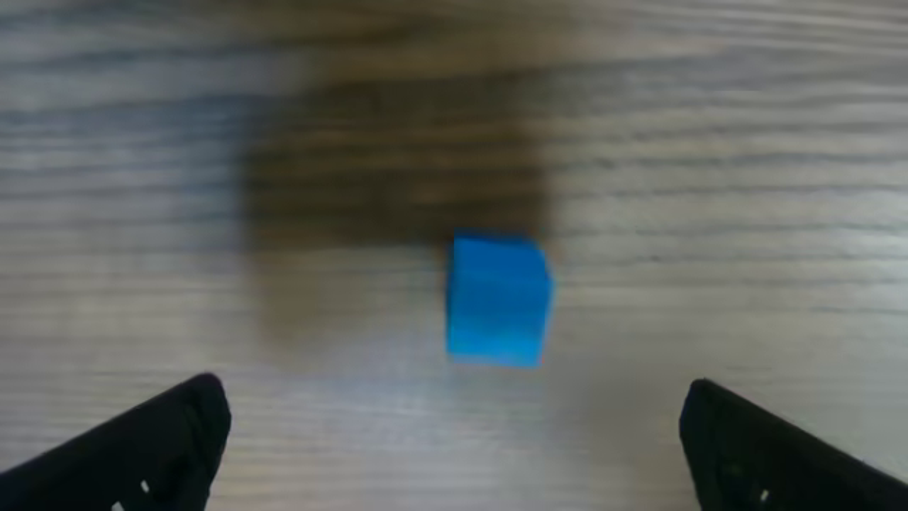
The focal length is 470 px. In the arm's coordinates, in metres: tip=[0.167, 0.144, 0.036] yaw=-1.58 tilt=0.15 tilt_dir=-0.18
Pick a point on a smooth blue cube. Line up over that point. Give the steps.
Smooth blue cube: pixel (497, 300)
Where the gripper would land: (452, 335)
Offset right in the picture ≈ 0.012 m
Offset up in the picture ≈ 0.010 m
Picture right, in the arm's axes = (cos(yaw), sin(yaw)) = (cos(-1.58), sin(-1.58)) = (-0.009, -1.000)
Picture up, in the arm's axes = (-sin(yaw), cos(yaw)) = (1.000, -0.009)
Move = offset right * picture right + offset up * picture up = 0.012 * (-0.009, -1.000) + 0.010 * (1.000, -0.009) = (0.010, -0.012) m
New position = tip + move = (0.167, 0.144) + (0.010, -0.012) = (0.177, 0.132) m
Distance to move = sqrt(0.010^2 + (-0.012)^2) = 0.016 m
Lined up before the move (within 0.02 m)? 0.016 < 0.02, so yes
